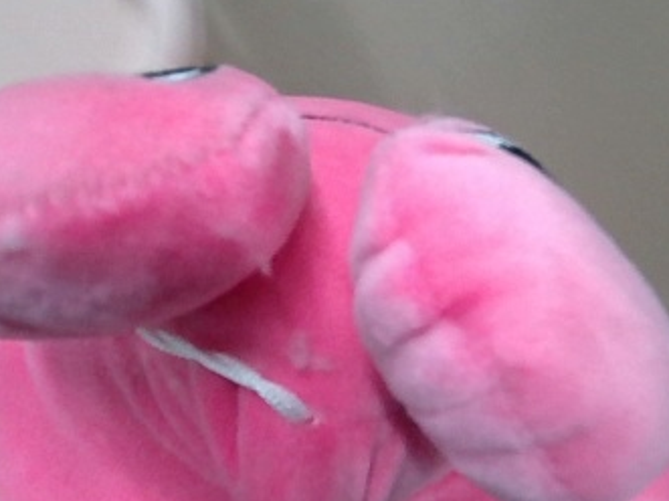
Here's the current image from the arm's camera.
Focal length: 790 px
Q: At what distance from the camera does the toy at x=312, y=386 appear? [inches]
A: 5.3 in.
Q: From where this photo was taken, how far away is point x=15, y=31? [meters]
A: 0.395 m.
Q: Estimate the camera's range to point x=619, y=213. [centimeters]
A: 38.4 cm.
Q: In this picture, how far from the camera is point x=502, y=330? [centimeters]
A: 12.7 cm.
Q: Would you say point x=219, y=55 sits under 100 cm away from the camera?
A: Yes.
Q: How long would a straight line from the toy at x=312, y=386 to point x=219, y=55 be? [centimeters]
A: 29.5 cm.
